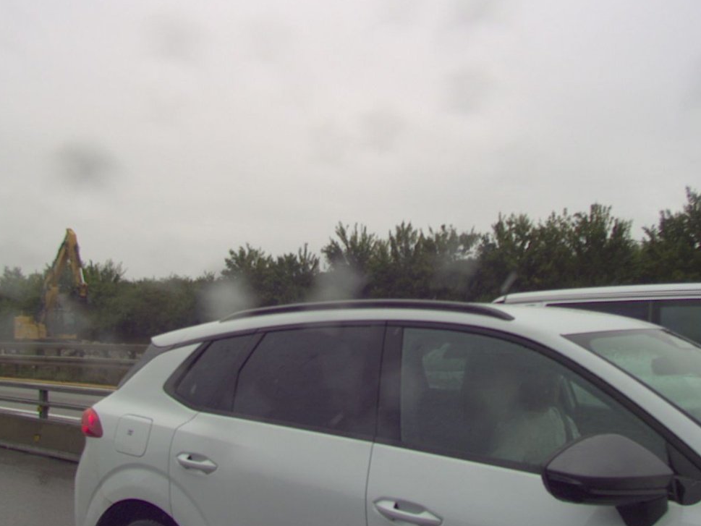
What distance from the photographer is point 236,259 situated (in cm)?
5477

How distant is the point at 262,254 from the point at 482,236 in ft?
60.2

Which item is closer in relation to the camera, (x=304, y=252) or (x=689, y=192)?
(x=689, y=192)

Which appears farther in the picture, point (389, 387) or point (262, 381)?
point (262, 381)

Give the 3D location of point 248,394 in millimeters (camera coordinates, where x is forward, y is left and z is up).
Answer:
(3988, 575, -720)

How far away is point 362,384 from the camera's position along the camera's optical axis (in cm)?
312

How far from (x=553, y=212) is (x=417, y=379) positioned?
40.1 m

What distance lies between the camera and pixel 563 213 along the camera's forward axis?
41.0 meters

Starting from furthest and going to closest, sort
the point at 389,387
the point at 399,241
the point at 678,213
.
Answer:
the point at 399,241 → the point at 678,213 → the point at 389,387

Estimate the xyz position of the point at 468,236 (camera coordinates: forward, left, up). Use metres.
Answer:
(43.91, -6.93, 1.44)

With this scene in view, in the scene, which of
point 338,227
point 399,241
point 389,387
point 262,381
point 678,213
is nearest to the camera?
point 389,387

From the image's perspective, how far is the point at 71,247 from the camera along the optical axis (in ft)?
150

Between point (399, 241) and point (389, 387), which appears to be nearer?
point (389, 387)

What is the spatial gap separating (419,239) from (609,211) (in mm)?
12066

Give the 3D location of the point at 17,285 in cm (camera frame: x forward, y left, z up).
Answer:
(7433, 3534, -224)

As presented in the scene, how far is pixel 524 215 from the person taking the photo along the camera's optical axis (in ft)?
139

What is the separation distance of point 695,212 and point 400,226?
56.7 ft

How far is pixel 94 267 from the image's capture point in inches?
2587

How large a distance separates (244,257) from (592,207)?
2677 centimetres

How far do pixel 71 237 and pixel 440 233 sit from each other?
934 inches

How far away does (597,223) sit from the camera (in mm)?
39108

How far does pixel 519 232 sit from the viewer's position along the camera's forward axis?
41.4 m

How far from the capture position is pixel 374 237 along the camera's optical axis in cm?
4930
